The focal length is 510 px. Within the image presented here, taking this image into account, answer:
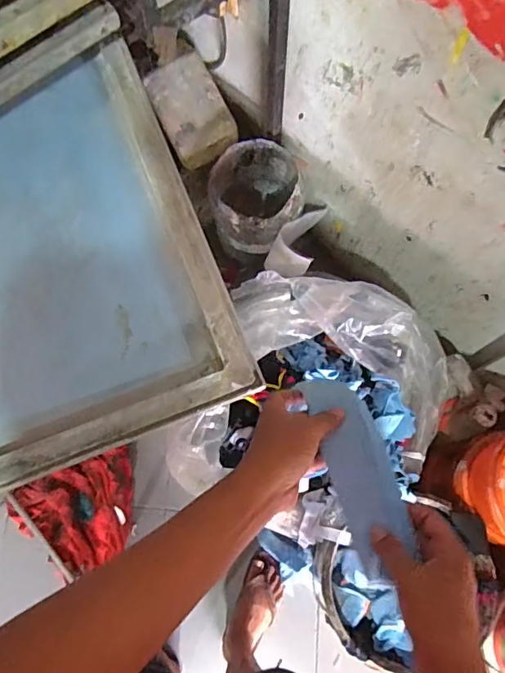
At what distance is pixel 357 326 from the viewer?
39.78 inches

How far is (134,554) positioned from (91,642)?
0.057 metres

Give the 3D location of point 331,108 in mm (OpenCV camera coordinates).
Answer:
(163, -473, 1050)

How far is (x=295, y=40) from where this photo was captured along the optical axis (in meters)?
0.996

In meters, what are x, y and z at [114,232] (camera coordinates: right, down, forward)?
(-0.198, -0.150, 0.730)

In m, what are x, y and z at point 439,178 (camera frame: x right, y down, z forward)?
(0.337, -0.285, 0.915)

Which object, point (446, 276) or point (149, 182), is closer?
point (149, 182)

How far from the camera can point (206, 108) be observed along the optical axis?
1.284m

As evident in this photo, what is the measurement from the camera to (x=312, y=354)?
1071 mm

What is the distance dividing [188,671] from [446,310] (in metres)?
1.039

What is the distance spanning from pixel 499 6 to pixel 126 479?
1.214m

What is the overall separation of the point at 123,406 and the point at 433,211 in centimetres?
70.0

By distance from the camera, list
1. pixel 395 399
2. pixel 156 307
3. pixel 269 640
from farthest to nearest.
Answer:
pixel 269 640 > pixel 395 399 > pixel 156 307

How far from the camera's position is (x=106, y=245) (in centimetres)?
72.7

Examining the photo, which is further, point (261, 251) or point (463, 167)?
point (261, 251)

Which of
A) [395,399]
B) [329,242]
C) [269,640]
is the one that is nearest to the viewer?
[395,399]

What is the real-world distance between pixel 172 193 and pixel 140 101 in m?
0.161

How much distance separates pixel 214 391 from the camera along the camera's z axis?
2.102ft

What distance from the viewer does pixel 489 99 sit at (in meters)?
0.722

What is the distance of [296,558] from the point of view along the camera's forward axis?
1.233 meters

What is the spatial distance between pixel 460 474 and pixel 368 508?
0.644 meters

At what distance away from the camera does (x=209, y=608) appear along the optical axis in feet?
4.074
